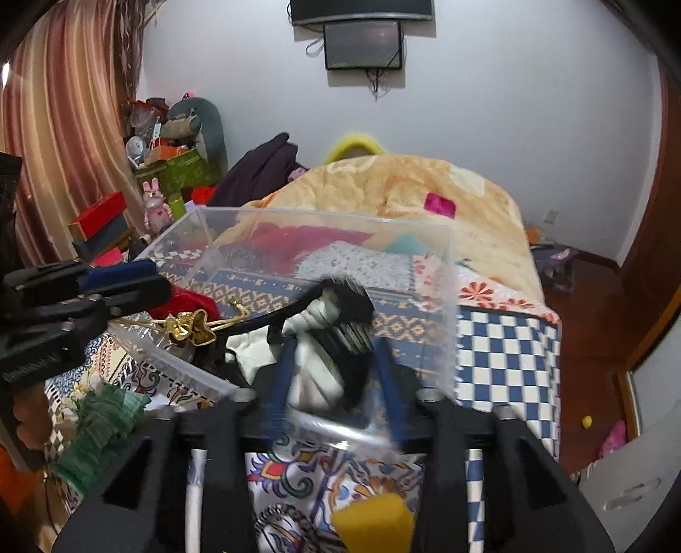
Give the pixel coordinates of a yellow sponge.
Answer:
[375, 528]

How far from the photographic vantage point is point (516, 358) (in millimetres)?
174

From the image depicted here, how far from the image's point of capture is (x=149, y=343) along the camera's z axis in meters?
0.13

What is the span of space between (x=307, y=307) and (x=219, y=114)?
184.8 centimetres

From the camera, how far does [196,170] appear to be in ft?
4.60

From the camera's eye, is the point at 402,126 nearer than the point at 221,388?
No

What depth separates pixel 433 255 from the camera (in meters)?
0.20

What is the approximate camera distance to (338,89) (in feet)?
3.79

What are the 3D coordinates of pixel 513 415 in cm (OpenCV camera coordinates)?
(5.7, 4.2, 6.1)

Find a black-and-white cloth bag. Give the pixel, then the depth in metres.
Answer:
[324,340], 0.115 metres

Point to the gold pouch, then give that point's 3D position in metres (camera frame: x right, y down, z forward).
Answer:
(190, 328), at (-0.097, 0.031, 0.160)

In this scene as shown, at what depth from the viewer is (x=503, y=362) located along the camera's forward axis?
0.573 feet

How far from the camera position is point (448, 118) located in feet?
3.60

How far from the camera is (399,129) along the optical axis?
122.8cm

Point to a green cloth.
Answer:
(98, 430)

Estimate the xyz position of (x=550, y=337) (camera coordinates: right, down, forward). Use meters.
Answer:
(0.215, 0.054, 0.190)

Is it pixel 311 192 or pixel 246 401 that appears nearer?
pixel 246 401

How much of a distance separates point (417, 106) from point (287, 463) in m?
1.50

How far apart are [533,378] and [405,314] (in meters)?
0.13

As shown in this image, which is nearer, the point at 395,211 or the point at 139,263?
the point at 139,263

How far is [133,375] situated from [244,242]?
7.11 inches
